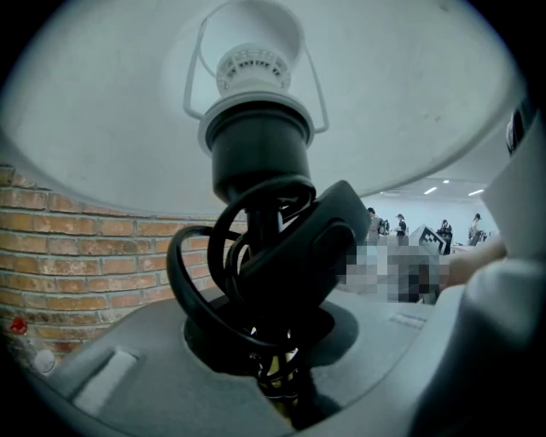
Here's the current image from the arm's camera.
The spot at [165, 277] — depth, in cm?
It's 35.4 centimeters away.
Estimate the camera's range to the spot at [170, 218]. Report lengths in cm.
37.7 centimeters, roughly.
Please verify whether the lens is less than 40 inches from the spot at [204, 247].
Yes.
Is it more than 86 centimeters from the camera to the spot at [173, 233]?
No.
